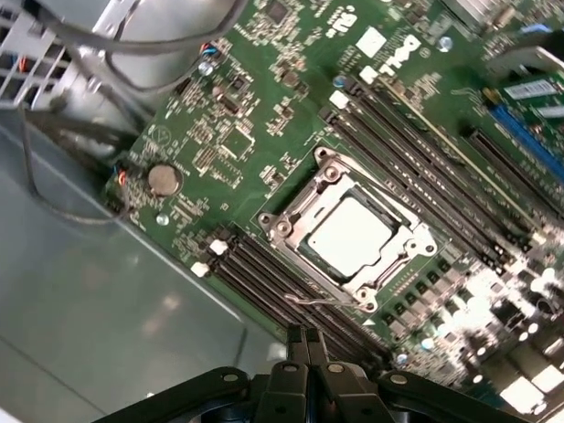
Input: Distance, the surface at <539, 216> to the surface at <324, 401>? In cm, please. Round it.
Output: Around 21 cm
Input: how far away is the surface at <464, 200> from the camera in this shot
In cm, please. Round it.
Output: Around 23 cm
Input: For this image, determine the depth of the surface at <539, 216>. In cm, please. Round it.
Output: Around 23 cm
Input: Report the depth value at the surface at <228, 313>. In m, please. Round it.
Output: Around 0.25 m
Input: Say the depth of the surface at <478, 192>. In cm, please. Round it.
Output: Around 23 cm
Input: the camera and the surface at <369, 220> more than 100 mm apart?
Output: Yes
